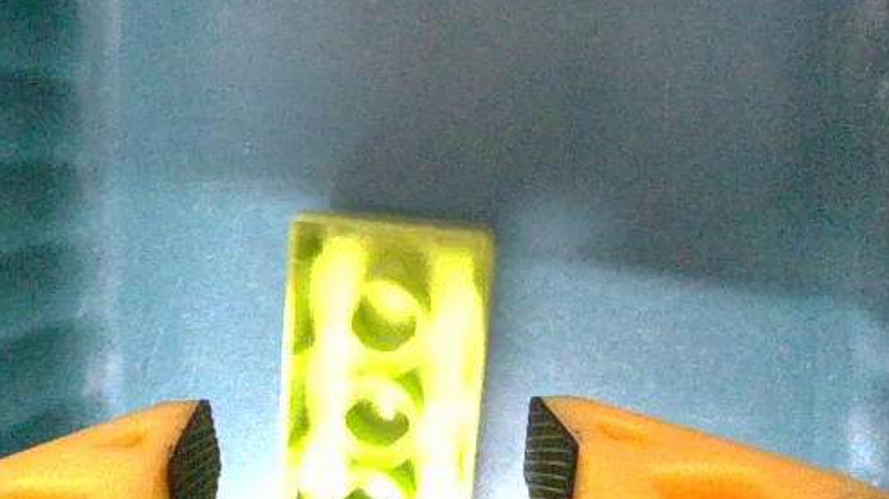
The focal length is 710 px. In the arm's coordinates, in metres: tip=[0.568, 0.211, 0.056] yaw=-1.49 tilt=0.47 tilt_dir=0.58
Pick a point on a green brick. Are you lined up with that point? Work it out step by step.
Green brick: at (386, 426)
Where the gripper would land: (397, 386)
Offset right in the picture ≈ -0.003 m
Offset up in the picture ≈ -0.008 m
Picture right, in the arm's axes = (cos(yaw), sin(yaw)) = (cos(-1.49), sin(-1.49)) = (0.081, -0.997)
Picture up, in the arm's axes = (-sin(yaw), cos(yaw)) = (0.997, 0.081)
Move = offset right × picture right + offset up × picture up = -0.003 × (0.081, -0.997) + (-0.008) × (0.997, 0.081) = (-0.008, 0.002) m
Target = tip + move = (0.568, 0.211) + (-0.008, 0.002) = (0.560, 0.213) m
Length of the move = √((-0.008)² + 0.002²) = 0.008 m
Lined up (within 0.02 m)? 0.008 < 0.02, so yes
